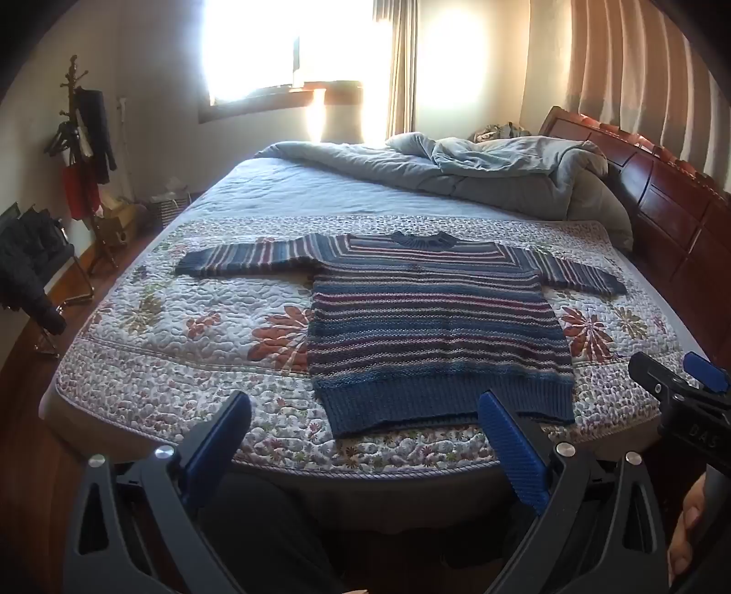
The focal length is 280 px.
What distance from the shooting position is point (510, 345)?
17.47 inches

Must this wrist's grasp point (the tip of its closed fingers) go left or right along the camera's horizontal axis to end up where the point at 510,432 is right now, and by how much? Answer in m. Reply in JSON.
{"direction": "right", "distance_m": 0.054}

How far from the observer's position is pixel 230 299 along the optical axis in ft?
1.703

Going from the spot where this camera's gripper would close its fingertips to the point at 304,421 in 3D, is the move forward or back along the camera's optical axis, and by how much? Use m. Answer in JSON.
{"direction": "forward", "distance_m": 0.221}

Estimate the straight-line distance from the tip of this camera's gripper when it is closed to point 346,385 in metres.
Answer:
0.274

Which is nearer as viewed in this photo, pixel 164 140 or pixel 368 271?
pixel 368 271

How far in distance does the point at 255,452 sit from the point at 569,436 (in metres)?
0.461

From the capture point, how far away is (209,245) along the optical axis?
69.9 centimetres

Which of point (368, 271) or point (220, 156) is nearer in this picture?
point (368, 271)

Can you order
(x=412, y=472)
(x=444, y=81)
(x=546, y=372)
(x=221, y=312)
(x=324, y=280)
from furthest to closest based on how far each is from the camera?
(x=444, y=81) > (x=324, y=280) > (x=221, y=312) > (x=546, y=372) > (x=412, y=472)

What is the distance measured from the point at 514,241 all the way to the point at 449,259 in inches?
11.15

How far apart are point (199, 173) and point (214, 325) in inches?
85.04

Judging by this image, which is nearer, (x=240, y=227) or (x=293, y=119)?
(x=240, y=227)

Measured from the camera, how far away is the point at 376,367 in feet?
1.366

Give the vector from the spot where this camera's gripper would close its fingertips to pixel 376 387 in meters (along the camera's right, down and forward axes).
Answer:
(0.017, 0.075, 0.261)

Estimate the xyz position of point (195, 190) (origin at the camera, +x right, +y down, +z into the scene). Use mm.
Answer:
(-1476, -1038, 1955)

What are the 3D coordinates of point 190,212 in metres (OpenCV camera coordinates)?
(-0.702, -0.395, 0.923)

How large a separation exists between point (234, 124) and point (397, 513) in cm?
245.7

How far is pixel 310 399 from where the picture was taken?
381 millimetres

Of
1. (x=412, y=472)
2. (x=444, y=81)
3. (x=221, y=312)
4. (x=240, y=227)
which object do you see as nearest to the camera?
(x=412, y=472)

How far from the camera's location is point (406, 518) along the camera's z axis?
386mm

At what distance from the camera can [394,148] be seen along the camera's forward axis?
1345mm

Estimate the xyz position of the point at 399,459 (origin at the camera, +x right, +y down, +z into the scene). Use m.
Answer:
(0.045, 0.191, 0.322)

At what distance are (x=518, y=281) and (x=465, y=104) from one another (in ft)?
6.116

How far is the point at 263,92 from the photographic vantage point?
155.2 cm

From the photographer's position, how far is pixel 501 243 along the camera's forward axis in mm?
746

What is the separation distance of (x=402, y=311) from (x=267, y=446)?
319 millimetres
